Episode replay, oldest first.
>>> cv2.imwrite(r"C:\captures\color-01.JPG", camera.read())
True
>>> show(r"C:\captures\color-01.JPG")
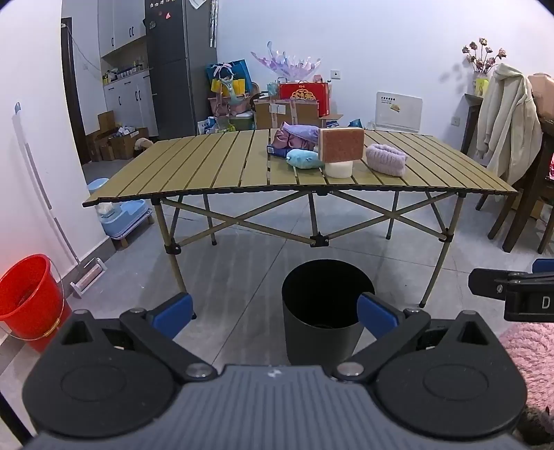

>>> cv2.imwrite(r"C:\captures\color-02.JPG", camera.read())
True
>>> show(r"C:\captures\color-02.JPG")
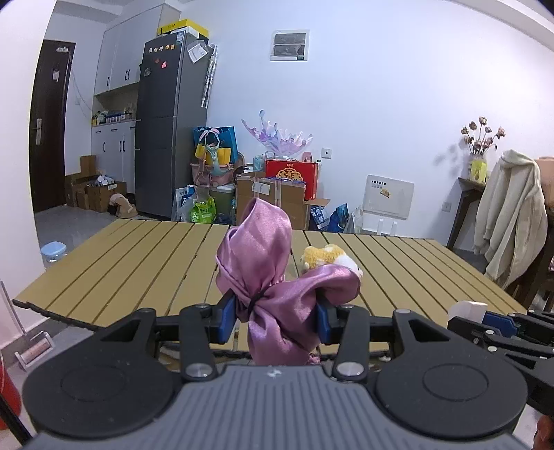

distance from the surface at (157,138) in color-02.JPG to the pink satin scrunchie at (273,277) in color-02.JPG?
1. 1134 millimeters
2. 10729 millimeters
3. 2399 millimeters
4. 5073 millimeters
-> 3
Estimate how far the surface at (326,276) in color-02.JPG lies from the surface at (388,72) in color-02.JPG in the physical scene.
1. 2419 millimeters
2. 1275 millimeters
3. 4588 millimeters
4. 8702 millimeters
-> 1
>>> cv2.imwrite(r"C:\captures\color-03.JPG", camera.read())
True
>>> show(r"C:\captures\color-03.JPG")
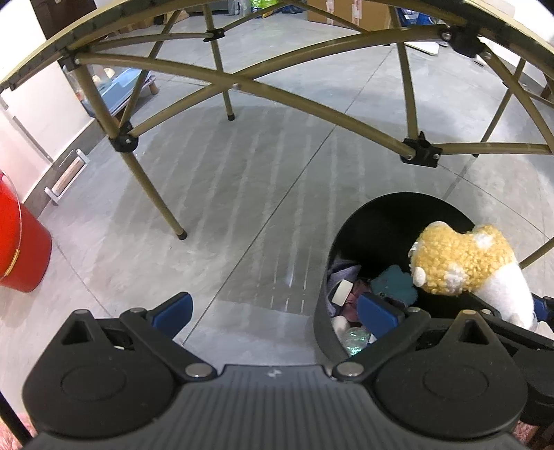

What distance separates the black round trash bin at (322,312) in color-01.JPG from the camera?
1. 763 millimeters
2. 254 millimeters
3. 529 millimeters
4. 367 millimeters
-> 1
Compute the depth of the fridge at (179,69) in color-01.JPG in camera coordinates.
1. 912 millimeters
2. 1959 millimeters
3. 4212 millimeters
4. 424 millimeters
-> 2
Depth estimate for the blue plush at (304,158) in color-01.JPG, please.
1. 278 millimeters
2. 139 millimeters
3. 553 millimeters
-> 3
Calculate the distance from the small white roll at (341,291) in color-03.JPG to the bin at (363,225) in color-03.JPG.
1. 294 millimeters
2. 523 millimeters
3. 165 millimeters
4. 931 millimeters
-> 3
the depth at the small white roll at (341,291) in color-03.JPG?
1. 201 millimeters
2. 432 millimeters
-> 2
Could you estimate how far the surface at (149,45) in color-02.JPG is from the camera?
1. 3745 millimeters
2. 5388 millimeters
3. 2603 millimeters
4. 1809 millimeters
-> 4
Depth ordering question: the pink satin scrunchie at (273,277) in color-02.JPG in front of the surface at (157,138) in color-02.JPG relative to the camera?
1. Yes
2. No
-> 1
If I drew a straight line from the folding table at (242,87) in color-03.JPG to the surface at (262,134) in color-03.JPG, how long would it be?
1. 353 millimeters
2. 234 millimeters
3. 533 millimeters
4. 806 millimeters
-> 3
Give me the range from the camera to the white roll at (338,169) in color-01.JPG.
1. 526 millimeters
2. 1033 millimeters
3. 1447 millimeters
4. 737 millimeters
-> 1
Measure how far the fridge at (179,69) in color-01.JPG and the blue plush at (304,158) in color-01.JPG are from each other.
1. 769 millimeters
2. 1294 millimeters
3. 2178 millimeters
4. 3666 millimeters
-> 3
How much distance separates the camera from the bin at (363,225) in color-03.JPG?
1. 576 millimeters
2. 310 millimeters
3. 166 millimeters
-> 2
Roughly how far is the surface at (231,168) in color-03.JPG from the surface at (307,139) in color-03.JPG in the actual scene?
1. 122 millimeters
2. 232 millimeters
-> 2
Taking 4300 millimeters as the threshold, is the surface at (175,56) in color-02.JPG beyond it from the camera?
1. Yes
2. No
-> 2
